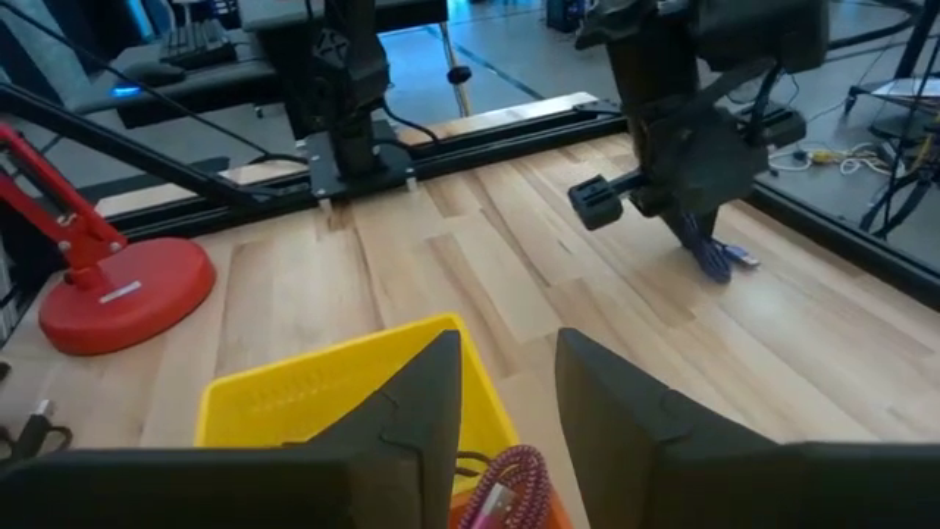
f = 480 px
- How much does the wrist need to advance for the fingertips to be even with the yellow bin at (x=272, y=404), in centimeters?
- 14.0 centimeters.
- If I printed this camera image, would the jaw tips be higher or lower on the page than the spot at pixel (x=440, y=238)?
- Lower.
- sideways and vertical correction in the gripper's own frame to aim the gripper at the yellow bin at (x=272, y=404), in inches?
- 5.0 inches to the left; 4.7 inches down.
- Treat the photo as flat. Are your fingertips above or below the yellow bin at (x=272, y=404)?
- Above.
